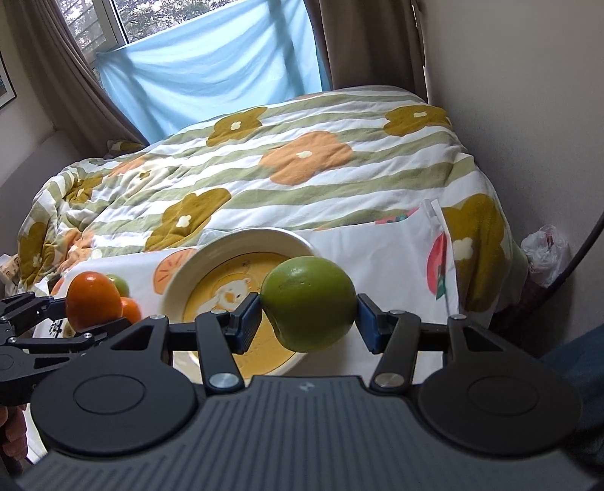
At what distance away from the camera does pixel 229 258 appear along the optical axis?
0.355 metres

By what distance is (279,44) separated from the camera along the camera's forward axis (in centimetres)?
126.1

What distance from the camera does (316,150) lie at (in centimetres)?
85.3

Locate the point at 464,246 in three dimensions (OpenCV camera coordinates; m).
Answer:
(0.307, 0.027, 0.482)

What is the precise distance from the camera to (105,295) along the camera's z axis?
6.92 inches

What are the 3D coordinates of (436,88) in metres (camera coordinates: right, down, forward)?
(0.604, -0.659, 1.070)

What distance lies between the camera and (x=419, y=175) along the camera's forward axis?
65.2 centimetres

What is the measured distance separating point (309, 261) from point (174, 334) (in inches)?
2.75

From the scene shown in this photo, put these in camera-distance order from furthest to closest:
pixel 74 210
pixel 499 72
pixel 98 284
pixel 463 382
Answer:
pixel 74 210
pixel 499 72
pixel 98 284
pixel 463 382

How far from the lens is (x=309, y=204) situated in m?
0.696

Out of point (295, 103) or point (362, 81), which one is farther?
point (362, 81)

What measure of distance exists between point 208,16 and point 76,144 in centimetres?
118.2

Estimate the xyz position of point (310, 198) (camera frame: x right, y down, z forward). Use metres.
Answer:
(0.012, -0.086, 0.713)

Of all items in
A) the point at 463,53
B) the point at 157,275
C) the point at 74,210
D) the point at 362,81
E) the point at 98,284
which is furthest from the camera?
the point at 362,81

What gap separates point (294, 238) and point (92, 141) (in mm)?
1904

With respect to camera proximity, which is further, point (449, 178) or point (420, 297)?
point (449, 178)

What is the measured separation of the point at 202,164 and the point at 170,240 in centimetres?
37.7

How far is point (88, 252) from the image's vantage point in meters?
0.844

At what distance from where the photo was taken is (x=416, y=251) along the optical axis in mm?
300

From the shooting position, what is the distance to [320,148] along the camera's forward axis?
855 millimetres

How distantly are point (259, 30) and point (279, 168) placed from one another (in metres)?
0.964

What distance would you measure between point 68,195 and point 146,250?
30.94 inches

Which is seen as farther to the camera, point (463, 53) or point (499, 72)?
point (463, 53)
